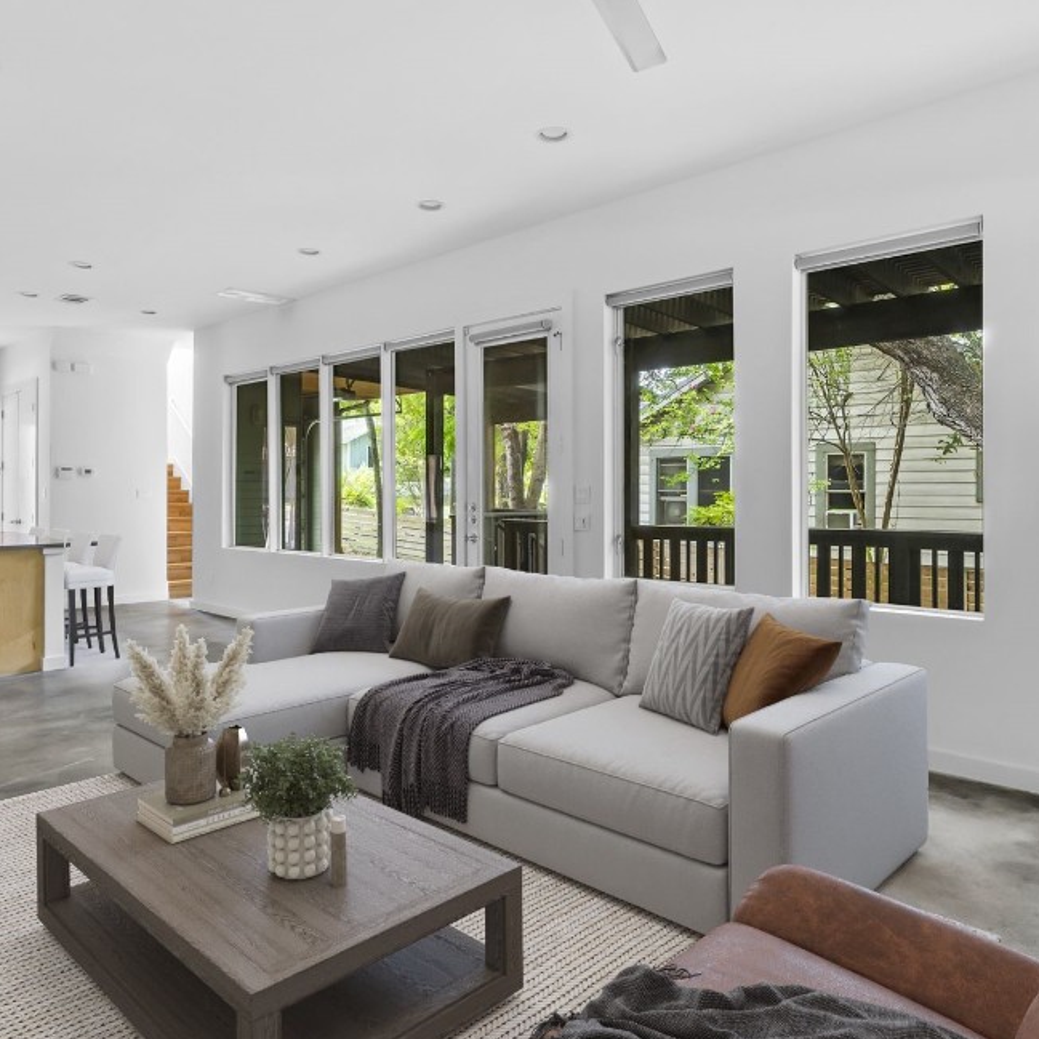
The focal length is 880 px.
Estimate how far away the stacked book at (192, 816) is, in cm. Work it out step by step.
Opposite edges: (136, 809), (258, 815)
Physical size ≈ 31.7 cm
Size in pixels = √((258 − 136)² + (815 − 809)²) = 122 px
Depth = focal length × physical size ÷ size in pixels = 880 × 31.7 ÷ 122 = 228.7 cm
